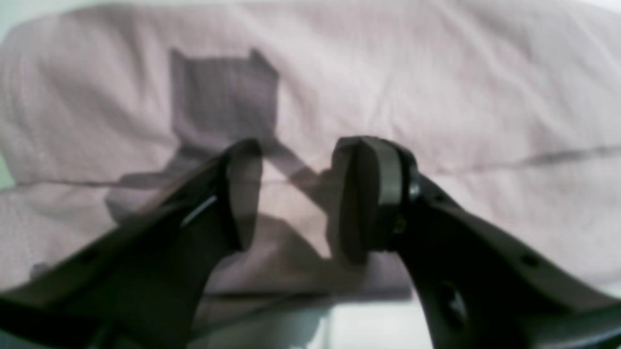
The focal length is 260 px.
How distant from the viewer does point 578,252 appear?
0.125 meters

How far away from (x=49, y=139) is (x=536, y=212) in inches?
9.16

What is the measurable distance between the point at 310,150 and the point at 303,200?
24mm

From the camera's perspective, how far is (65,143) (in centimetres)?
12.1

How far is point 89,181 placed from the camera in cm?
12.3

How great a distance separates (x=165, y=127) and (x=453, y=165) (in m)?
0.136

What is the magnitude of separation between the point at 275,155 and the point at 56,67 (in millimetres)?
104

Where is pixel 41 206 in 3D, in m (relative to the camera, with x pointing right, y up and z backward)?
(-0.128, -0.014, -0.121)

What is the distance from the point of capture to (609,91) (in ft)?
0.395

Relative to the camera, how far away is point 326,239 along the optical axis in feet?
0.407

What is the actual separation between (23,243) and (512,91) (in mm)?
239

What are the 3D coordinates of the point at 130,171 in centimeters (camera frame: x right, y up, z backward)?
(-8.7, 0.3, -12.3)

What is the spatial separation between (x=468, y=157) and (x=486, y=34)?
56mm

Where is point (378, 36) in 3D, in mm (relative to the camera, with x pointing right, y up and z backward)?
(28, 63, -118)

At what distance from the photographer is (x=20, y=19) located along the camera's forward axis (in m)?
0.110

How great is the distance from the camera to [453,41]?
11.9cm

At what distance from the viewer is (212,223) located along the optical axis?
3.22 inches

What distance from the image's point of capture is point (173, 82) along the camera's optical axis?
11.7 centimetres
